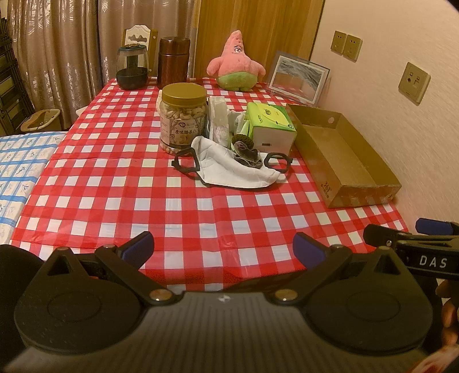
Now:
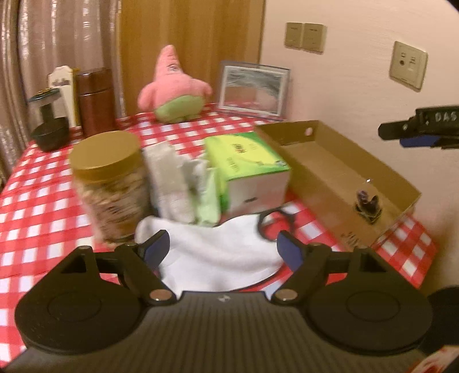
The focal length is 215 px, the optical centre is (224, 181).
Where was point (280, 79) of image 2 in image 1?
[320, 75]
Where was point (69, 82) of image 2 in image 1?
[147, 40]
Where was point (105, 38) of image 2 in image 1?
[181, 7]
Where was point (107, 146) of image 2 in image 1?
[187, 89]
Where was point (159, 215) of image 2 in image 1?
[208, 136]
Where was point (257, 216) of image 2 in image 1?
[267, 154]
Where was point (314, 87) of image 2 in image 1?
[345, 87]
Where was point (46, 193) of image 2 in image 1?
[124, 115]
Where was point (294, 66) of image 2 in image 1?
[334, 67]
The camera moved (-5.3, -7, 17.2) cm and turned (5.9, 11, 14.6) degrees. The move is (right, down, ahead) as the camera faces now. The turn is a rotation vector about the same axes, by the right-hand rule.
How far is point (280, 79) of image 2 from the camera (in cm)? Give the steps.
In image 1: (320, 75)
Lens distortion: too large to triangulate
Estimated depth: about 60.1 cm
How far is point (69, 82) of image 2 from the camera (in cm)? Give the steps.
In image 1: (147, 40)
Lens distortion: too large to triangulate
Estimated depth: about 79.8 cm
